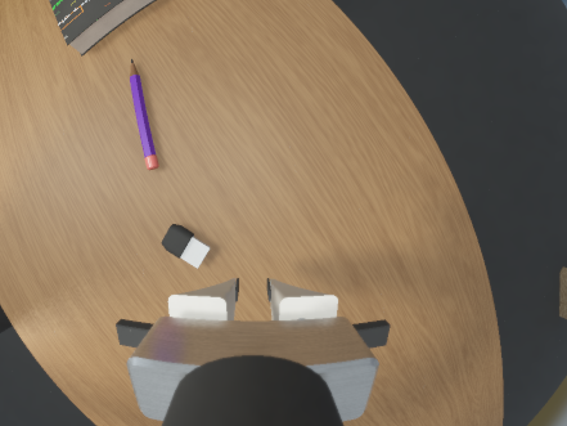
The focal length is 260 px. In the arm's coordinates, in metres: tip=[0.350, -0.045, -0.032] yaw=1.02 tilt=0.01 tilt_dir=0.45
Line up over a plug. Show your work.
Plug: pixel (184, 245)
Where the gripper would land: (252, 259)
Offset right in the image ≈ -0.052 m
Offset up in the image ≈ 0.014 m
Image right, in the arm's axes = (cos(yaw), sin(yaw)) = (cos(1.02), sin(1.02)) = (0.523, 0.852)
Image up, in the arm's axes = (-sin(yaw), cos(yaw)) = (-0.852, 0.523)
Move = offset right · image right + offset up · image up = -0.052 · (0.523, 0.852) + 0.014 · (-0.852, 0.523) = (-0.039, -0.037) m
Target = tip + move = (0.350, -0.045) + (-0.039, -0.037) = (0.311, -0.082) m
Distance to move = √((-0.039)² + (-0.037)²) = 0.054 m
Lined up already (within 0.02 m)? 0.054 ≥ 0.02, so no
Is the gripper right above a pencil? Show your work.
Pencil: pixel (143, 119)
Where the gripper would land: (252, 259)
Offset right in the image ≈ -0.088 m
Offset up in the image ≈ 0.113 m
Image right, in the arm's axes = (cos(yaw), sin(yaw)) = (cos(1.02), sin(1.02)) = (0.523, 0.852)
Image up, in the arm's axes = (-sin(yaw), cos(yaw)) = (-0.852, 0.523)
Move = offset right · image right + offset up · image up = -0.088 · (0.523, 0.852) + 0.113 · (-0.852, 0.523) = (-0.142, -0.016) m
Target = tip + move = (0.350, -0.045) + (-0.142, -0.016) = (0.208, -0.061) m
Distance to move = √((-0.142)² + (-0.016)²) = 0.143 m
Lined up (within 0.02 m)? 0.143 ≥ 0.02, so no
